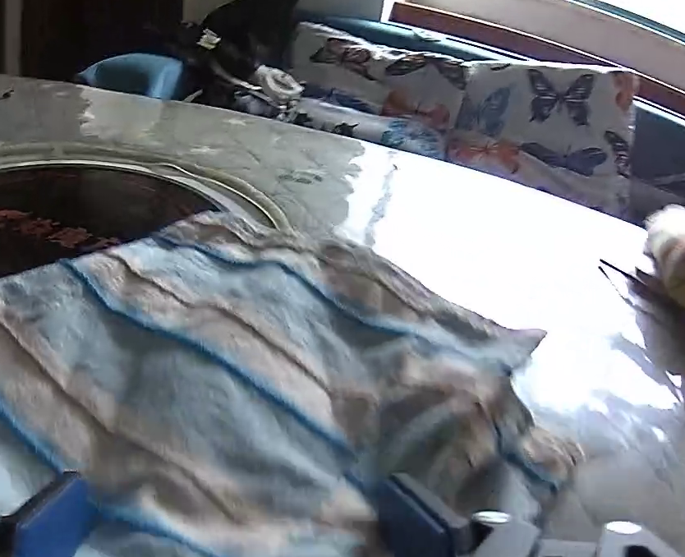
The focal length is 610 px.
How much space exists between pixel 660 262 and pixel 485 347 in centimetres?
28.1

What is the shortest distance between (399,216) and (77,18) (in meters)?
2.696

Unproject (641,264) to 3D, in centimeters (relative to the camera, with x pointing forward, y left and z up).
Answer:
(43.6, -23.5, 1.5)

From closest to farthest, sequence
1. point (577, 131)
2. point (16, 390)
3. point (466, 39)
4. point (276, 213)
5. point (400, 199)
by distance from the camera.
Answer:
point (16, 390) → point (276, 213) → point (400, 199) → point (577, 131) → point (466, 39)

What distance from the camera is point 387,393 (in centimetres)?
19.7

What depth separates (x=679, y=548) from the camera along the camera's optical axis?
0.643 feet

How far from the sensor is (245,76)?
65.26 inches

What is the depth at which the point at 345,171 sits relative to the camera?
0.506 m

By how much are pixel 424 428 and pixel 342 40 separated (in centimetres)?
189.9

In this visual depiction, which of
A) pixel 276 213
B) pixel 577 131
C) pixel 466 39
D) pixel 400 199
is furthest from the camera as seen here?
pixel 466 39

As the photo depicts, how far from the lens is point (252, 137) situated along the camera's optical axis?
554 mm

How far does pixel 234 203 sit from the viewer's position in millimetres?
403

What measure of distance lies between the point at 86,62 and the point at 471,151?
6.034 feet

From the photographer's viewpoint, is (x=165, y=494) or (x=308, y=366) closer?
(x=165, y=494)

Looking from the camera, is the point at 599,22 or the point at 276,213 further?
the point at 599,22

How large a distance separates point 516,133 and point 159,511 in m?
1.836

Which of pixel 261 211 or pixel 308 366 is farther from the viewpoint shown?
pixel 261 211

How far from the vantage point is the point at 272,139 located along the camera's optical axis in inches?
21.94

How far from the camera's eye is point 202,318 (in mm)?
216

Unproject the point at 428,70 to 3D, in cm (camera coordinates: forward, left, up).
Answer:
(183.9, -28.6, 65.5)

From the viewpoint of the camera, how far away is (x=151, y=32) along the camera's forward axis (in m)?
1.694

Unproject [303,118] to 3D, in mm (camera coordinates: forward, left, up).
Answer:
(1773, 105, 476)

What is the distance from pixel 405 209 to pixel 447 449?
28.7 centimetres
